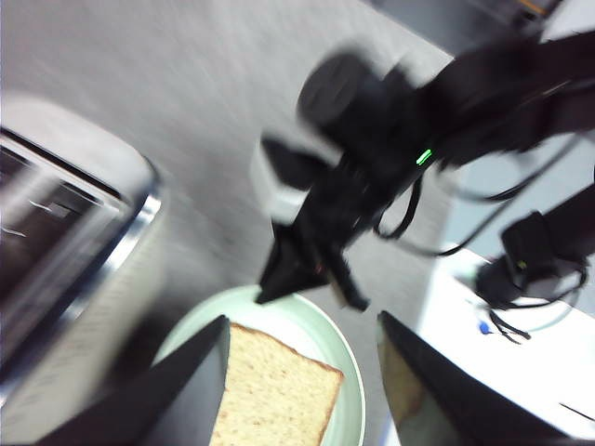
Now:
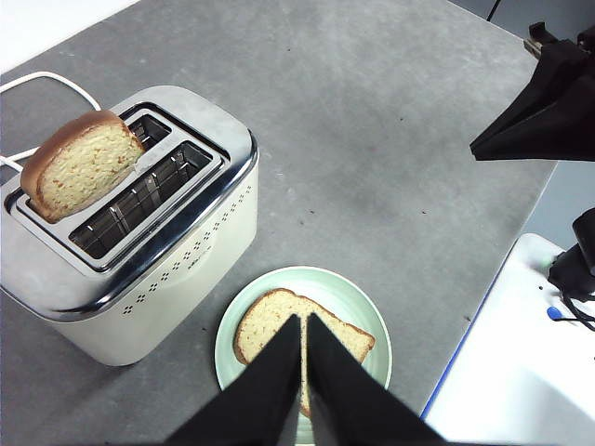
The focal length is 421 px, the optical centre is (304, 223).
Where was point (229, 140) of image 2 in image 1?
[119, 176]
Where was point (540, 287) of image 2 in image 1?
[469, 302]
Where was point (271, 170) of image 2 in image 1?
[175, 193]
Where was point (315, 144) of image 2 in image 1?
[223, 157]
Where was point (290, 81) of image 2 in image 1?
[185, 79]
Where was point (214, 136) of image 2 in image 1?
[97, 170]
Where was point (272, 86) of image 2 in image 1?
[164, 86]
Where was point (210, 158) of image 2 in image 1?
[96, 202]
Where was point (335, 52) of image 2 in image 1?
[234, 46]
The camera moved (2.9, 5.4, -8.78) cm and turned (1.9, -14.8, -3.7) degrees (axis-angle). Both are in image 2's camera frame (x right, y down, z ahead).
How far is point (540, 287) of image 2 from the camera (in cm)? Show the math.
Match in image 1: (469, 302)
Lens distortion: small
Without the rotation = (469, 302) rotated by (-1.9, 14.8, 3.7) degrees = (607, 346)
Shift in x = 607 - 540 = 67 px
Pixels from centre = 607 - 304 = 303 px
Depth = (focal length * move right - pixels from centre * move ahead) / shift = (421 * 2.9 - 303 * (-8.78)) / 67 = (1220.9 - (-2660.34)) / 67 = 3881.24 / 67 = 57.9 cm
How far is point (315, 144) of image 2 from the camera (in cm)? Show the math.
Match in image 1: (223, 157)
Lens distortion: small
Without the rotation = (223, 157) rotated by (-1.9, 14.8, 3.7) degrees = (337, 171)
Shift in y = 171 - 144 = 27 px
Pixels from centre = 171 - 223 = -52 px
Depth = (focal length * move down - pixels from centre * move ahead) / shift = (421 * 5.4 - (-52) * (-8.78)) / 27 = (2273.4 - 456.56) / 27 = 1816.84 / 27 = 67.3 cm
